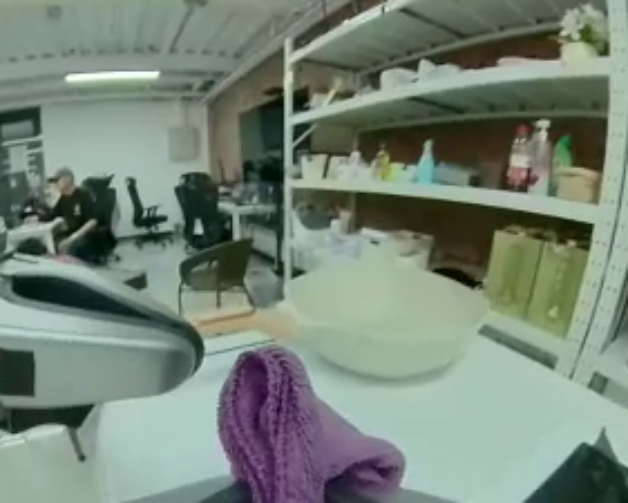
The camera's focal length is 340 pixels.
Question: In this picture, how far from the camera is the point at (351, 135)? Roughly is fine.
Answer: Around 267cm.

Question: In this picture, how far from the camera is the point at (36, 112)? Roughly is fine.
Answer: Around 459cm.

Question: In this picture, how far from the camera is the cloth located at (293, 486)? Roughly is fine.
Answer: Around 8cm.

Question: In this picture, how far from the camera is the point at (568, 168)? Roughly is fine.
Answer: Around 92cm.

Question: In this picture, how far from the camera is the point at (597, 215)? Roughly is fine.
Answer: Around 83cm.

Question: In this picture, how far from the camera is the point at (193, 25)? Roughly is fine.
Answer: Around 359cm.

